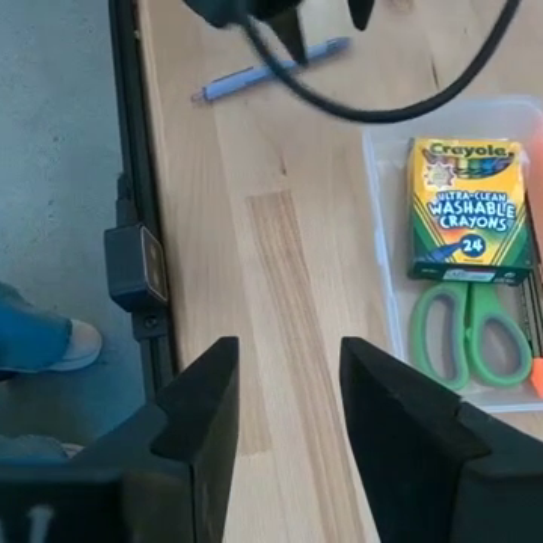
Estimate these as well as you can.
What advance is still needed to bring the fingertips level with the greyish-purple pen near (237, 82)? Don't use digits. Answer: thirteen inches
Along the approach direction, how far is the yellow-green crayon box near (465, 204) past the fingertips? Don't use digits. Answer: nine inches
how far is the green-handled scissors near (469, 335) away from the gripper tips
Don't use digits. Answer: ten inches
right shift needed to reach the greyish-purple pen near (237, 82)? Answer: nope
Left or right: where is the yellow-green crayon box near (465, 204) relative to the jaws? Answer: right
